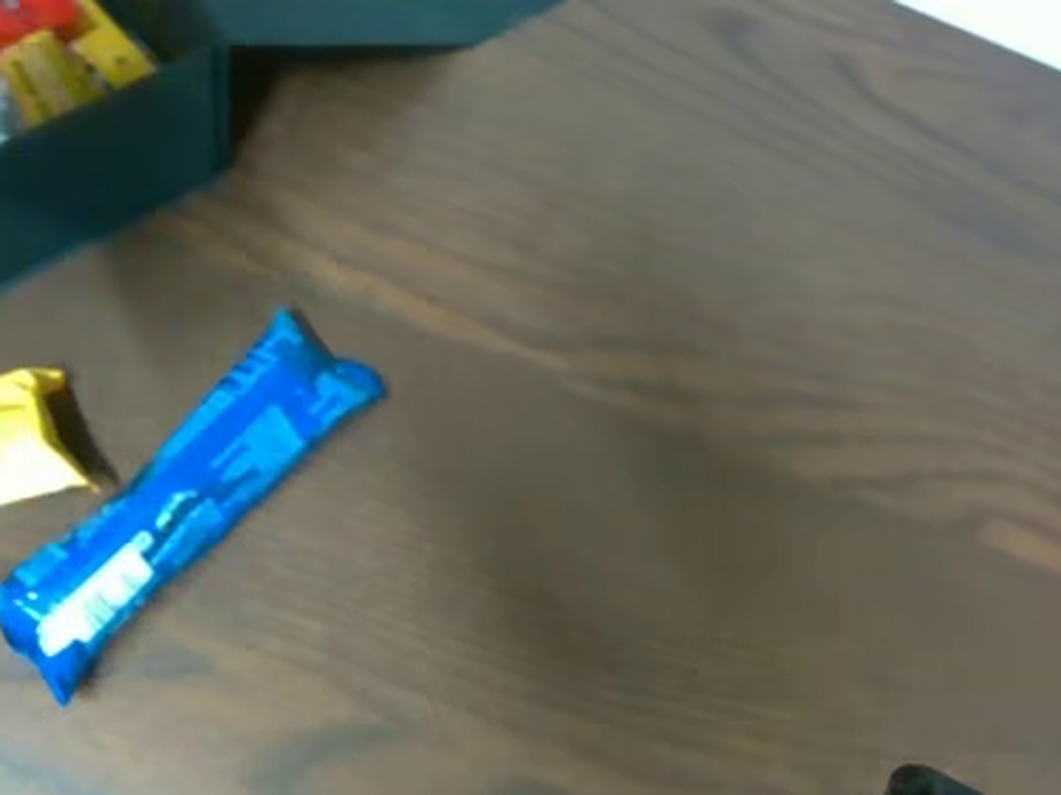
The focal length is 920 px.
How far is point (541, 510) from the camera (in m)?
0.422
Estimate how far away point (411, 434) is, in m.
0.422
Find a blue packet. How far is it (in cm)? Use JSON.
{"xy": [72, 595], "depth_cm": 33.3}
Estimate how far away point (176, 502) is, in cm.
34.9
